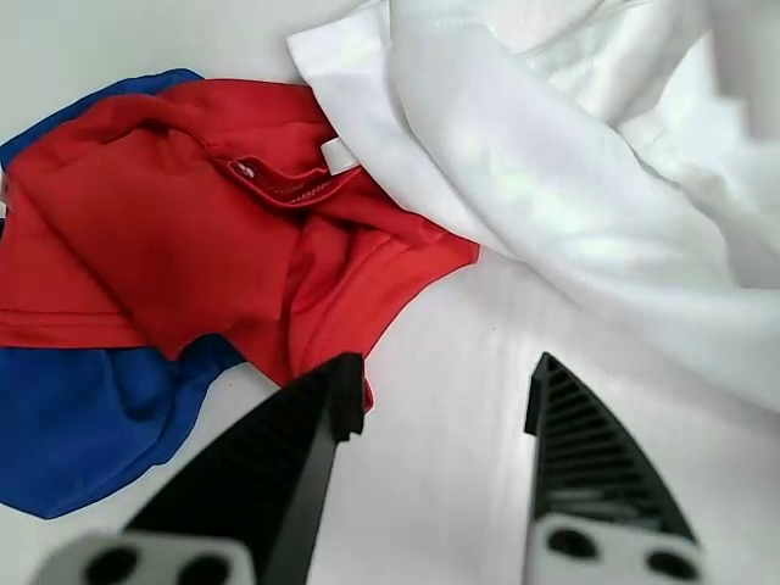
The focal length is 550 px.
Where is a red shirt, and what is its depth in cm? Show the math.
Position in the image: (196, 206)
Edges: (225, 336), (260, 84)
Size in the image = √((260 − 225)² + (336 − 84)²) = 254 px
Real size ≈ 12.3 cm
Distance = focal length × real size ÷ size in the image = 550 × 12.3 ÷ 254 = 26.6 cm
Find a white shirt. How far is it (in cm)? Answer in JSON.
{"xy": [573, 172], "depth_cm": 24.2}
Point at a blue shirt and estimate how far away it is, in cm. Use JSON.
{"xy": [84, 452], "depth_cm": 24.5}
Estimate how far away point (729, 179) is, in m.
0.227
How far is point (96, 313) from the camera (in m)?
0.259
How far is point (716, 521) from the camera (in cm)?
23.3
